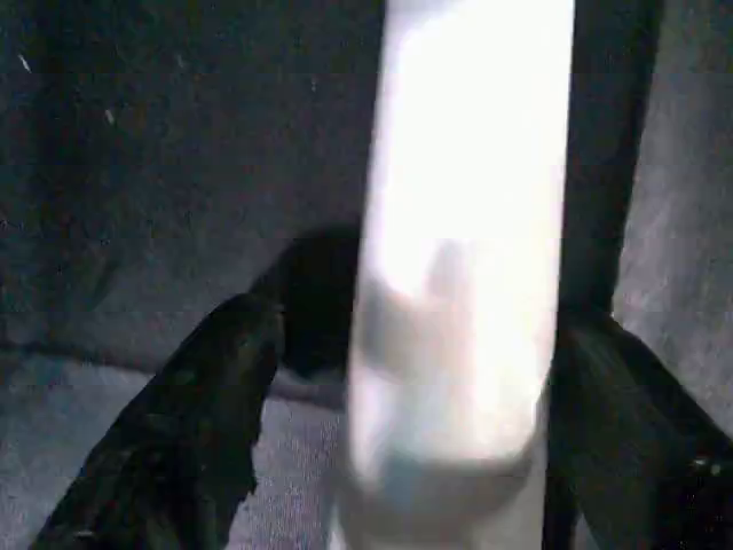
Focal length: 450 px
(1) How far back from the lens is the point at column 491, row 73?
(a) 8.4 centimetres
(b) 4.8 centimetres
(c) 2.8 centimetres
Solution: a
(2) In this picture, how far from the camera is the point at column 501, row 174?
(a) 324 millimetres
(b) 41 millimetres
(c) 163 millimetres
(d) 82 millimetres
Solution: d
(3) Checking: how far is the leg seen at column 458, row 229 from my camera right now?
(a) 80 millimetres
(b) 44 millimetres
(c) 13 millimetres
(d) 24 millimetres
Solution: a
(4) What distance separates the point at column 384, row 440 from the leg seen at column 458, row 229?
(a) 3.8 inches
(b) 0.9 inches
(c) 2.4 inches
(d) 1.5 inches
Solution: d
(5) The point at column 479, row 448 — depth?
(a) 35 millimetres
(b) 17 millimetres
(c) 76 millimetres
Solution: c
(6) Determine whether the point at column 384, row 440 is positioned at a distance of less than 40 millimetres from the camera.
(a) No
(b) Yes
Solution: a
